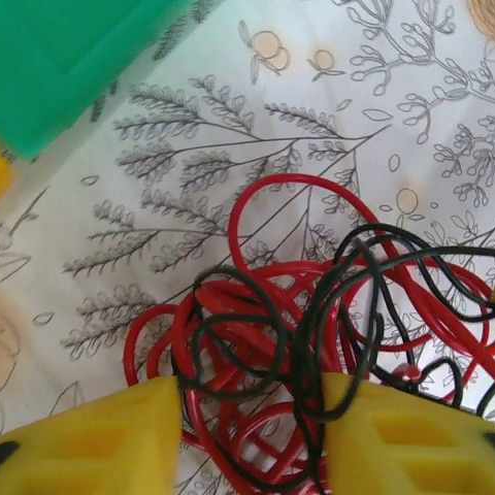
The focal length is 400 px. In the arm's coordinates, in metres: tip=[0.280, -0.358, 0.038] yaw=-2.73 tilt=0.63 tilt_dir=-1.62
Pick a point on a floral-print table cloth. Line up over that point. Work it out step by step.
Floral-print table cloth: pixel (426, 105)
Where the gripper would land: (236, 385)
Error right in the picture ≈ 0.074 m
Error up in the picture ≈ 0.090 m
Picture right, in the arm's axes = (cos(yaw), sin(yaw)) = (cos(-2.73), sin(-2.73)) = (-0.916, -0.400)
Picture up, in the arm's axes = (-sin(yaw), cos(yaw)) = (0.400, -0.916)
Move = error right * picture right + error up * picture up = 0.074 * (-0.916, -0.400) + 0.090 * (0.400, -0.916) = (-0.032, -0.112) m
Goal = tip + move = (0.280, -0.358) + (-0.032, -0.112) = (0.248, -0.470) m
Distance to move = sqrt((-0.032)^2 + (-0.112)^2) = 0.116 m
Lined up already (within 0.02 m)? 0.116 >= 0.02, so no
